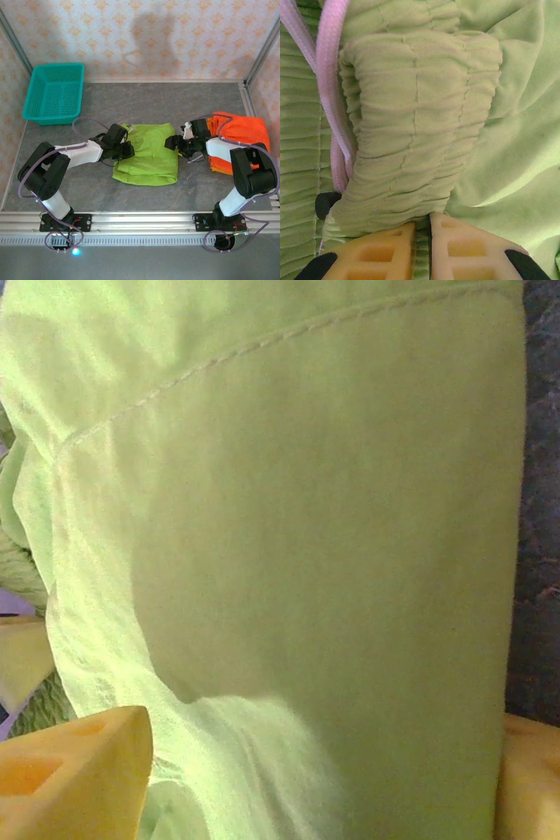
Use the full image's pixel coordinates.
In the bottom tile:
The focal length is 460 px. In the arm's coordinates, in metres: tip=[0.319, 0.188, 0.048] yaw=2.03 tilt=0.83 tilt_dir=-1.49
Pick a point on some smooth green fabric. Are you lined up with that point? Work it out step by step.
Smooth green fabric: pixel (295, 549)
Where the gripper would land if lowered straight down: (301, 727)
Error right in the picture ≈ 0.008 m
Error up in the picture ≈ 0.039 m
Picture right, in the arm's axes = (cos(yaw), sin(yaw)) = (cos(2.03), sin(2.03)) = (-0.443, 0.896)
Picture up, in the arm's axes = (-sin(yaw), cos(yaw)) = (-0.896, -0.443)
Move = error right × picture right + error up × picture up = 0.008 × (-0.443, 0.896) + 0.039 × (-0.896, -0.443) = (-0.038, -0.010) m
Goal = tip + move = (0.319, 0.188) + (-0.038, -0.010) = (0.281, 0.178) m
Length of the move = √((-0.038)² + (-0.010)²) = 0.039 m
Lined up (within 0.02 m)? 0.039 ≥ 0.02, so no
